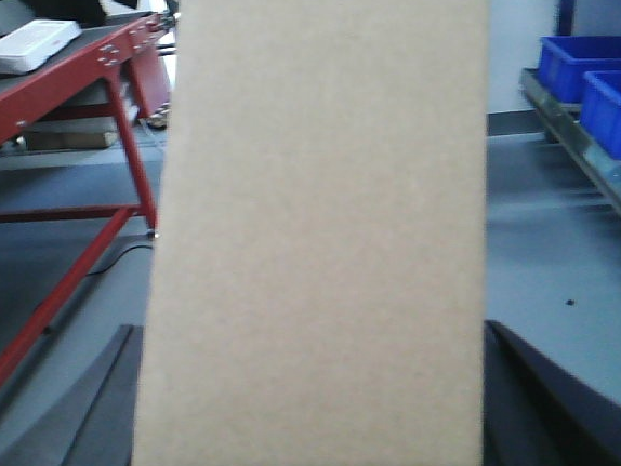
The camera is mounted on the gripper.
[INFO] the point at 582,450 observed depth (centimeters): 7
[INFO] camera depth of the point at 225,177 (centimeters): 8
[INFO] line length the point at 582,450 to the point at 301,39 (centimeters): 7
